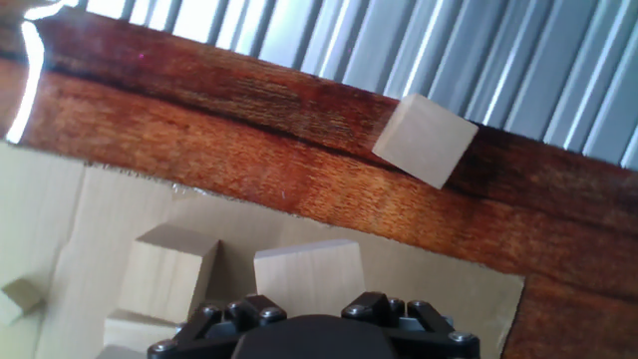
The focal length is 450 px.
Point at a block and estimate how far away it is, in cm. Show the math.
Pixel: (166, 275)
Endpoints: (156, 317), (179, 228)
Apparent size = √((179 − 156)² + (317 − 228)²) = 92 px
Real size ≈ 8.0 cm
Depth = focal length × real size ÷ apparent size = 450 × 8.0 ÷ 92 = 39.1 cm
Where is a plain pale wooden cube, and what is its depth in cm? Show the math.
Pixel: (426, 136)
Endpoints: (406, 172), (443, 108)
Apparent size = √((443 − 406)² + (172 − 108)²) = 74 px
Real size ≈ 5.9 cm
Depth = focal length × real size ÷ apparent size = 450 × 5.9 ÷ 74 = 35.9 cm
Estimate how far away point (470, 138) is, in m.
0.363
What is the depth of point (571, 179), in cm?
42.9
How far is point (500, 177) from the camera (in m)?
0.429
